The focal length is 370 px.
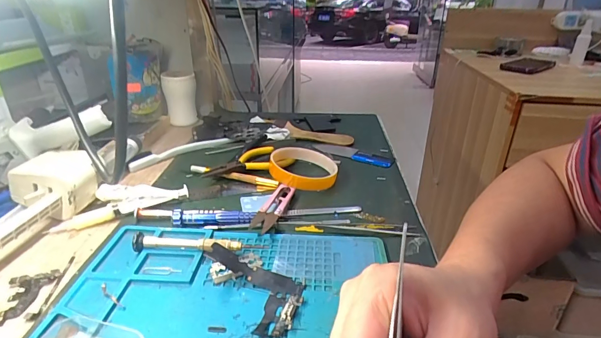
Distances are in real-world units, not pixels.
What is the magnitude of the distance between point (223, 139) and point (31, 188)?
0.238 meters

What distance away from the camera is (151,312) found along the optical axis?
0.265 metres

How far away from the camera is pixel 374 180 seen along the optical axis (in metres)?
0.445

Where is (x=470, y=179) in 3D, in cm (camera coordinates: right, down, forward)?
(43.5, 2.6, 94.5)

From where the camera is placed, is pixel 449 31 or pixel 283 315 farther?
pixel 449 31

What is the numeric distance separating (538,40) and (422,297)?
121.9cm

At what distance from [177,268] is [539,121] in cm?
74.6

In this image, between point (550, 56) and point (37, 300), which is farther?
point (550, 56)

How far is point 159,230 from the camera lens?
1.142 ft

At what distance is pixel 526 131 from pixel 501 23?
1.920 feet

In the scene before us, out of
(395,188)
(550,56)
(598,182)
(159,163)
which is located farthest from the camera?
(550,56)

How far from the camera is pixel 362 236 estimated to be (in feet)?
1.122

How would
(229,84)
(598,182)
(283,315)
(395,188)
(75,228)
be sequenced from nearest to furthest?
1. (283,315)
2. (598,182)
3. (75,228)
4. (395,188)
5. (229,84)

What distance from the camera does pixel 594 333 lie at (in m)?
1.096

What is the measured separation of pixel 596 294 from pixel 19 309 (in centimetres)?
131.1

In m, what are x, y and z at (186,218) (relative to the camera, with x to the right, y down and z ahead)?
(-0.111, 0.048, 0.358)

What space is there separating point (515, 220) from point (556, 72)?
0.872 meters

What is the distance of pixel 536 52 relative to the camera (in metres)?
1.079

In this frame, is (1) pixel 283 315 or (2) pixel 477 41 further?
(2) pixel 477 41

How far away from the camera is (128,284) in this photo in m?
0.287

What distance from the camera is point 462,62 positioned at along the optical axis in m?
1.011

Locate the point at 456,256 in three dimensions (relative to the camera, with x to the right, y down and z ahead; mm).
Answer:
(106, 59, 250)

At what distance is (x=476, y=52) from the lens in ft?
3.592
